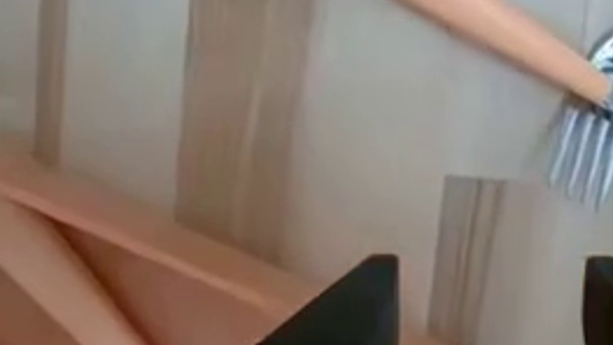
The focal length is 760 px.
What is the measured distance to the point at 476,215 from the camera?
0.876ft

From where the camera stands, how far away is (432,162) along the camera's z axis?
10.33 inches

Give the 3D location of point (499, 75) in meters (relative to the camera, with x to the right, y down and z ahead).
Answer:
(0.068, -0.034, 0.258)

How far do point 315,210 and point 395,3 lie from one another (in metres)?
0.075

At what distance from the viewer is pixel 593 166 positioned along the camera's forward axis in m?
0.266

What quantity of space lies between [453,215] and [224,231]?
79mm

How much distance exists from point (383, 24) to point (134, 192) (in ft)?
0.324

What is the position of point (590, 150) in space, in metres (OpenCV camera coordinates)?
(0.104, -0.008, 0.264)

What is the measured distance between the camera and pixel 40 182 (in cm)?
22.8

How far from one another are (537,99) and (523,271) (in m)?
0.064

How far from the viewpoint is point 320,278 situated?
0.881ft

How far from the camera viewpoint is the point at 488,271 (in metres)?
0.271

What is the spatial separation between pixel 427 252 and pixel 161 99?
0.342 ft

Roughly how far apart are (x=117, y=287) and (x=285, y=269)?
0.180 feet

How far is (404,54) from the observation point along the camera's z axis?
25.4 cm

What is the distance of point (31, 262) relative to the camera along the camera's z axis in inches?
10.01

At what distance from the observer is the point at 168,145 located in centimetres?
25.7

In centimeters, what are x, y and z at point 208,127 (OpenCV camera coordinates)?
(-3.1, -1.5, 25.6)
